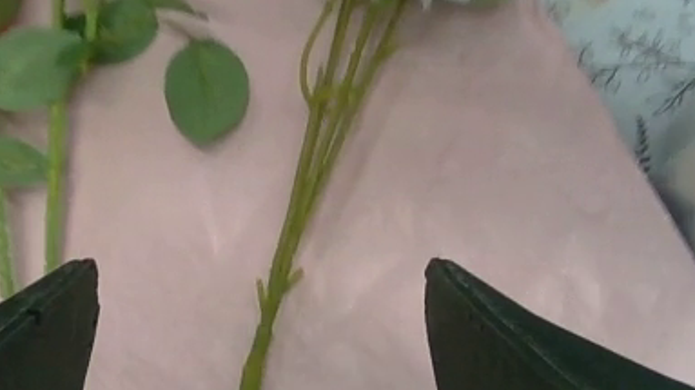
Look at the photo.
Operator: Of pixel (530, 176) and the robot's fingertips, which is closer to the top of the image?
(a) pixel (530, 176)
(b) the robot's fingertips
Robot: a
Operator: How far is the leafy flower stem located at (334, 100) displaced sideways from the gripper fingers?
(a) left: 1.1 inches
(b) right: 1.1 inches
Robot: b
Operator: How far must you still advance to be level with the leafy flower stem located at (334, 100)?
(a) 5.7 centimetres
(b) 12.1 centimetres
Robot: b
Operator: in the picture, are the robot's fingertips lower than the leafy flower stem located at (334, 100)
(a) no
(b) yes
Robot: b
